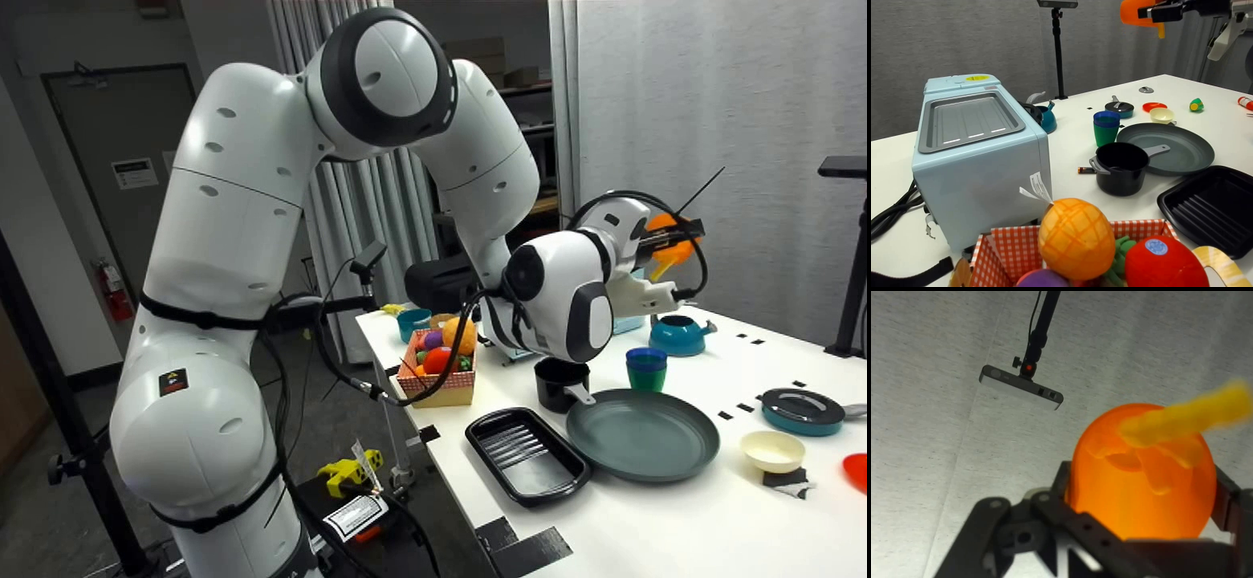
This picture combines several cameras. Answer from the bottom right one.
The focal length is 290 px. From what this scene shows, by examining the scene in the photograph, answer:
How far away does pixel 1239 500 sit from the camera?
0.372 feet

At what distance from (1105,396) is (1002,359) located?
39.3 centimetres

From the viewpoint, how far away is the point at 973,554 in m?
0.09

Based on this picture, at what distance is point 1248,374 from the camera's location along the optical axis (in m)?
1.09

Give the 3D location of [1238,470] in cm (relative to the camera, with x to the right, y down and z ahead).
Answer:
(73.5, 15.0, 118.0)

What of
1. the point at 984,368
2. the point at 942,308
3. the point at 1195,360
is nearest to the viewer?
the point at 984,368

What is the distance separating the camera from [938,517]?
45.76 inches

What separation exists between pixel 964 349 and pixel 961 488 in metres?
0.51

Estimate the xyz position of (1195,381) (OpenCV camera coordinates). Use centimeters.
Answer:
(50.8, -20.1, 108.9)

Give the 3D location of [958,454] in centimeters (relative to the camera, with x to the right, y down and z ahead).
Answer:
(-38.0, 7.2, 109.7)

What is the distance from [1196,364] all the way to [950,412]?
91.9cm

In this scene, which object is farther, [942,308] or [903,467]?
[903,467]

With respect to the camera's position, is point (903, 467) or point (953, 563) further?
point (903, 467)

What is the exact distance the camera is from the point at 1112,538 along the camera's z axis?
8.7 cm

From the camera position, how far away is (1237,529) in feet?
0.30

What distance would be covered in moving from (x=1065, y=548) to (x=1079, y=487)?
0.05m

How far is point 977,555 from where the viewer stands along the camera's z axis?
0.09m

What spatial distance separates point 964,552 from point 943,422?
1051 millimetres

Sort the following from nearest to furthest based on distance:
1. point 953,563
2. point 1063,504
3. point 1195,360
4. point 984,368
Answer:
point 953,563
point 1063,504
point 984,368
point 1195,360

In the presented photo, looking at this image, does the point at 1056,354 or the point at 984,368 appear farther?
the point at 1056,354

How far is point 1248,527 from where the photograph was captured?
8.9 centimetres

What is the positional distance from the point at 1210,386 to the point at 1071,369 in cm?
54.0

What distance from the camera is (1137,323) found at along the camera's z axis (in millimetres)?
1030
